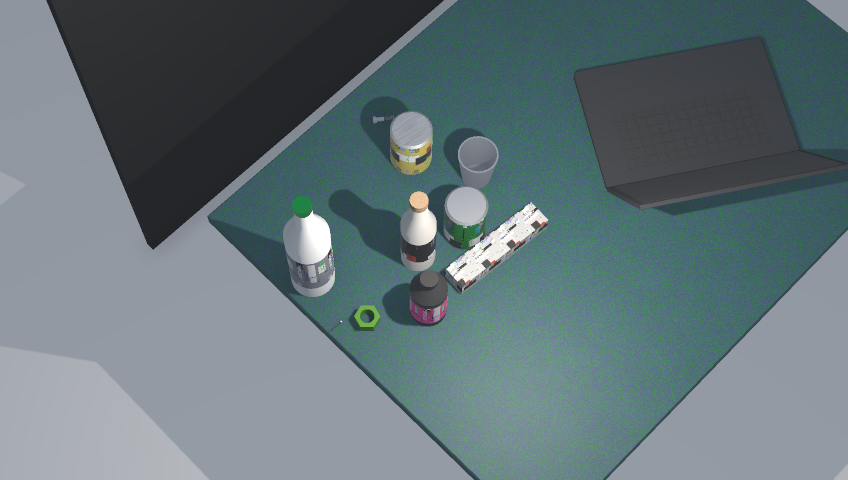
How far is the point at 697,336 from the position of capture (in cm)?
252.5

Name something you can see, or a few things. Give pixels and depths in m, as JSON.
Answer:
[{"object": "bottle", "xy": [309, 250], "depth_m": 2.367}, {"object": "can", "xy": [465, 217], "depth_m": 2.487}]

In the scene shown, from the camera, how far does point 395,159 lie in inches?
102.52

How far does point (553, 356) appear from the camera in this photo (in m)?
2.508

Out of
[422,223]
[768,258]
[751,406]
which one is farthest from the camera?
[751,406]

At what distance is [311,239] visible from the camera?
235.2 centimetres

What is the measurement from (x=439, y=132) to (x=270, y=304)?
71.5cm

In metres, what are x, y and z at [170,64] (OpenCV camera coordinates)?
(-0.467, -0.323, 2.731)

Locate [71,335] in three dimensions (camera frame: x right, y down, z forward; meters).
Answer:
(-0.751, 0.204, 3.161)

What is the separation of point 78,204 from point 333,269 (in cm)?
99.0

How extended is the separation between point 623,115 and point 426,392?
2.062 feet

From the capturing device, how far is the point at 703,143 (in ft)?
8.709

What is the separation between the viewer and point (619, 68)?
2714mm

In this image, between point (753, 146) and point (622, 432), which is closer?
point (622, 432)

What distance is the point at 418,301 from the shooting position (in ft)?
7.991

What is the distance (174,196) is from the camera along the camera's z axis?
313.4 centimetres

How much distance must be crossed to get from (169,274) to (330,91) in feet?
1.819

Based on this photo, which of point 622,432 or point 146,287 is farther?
point 146,287
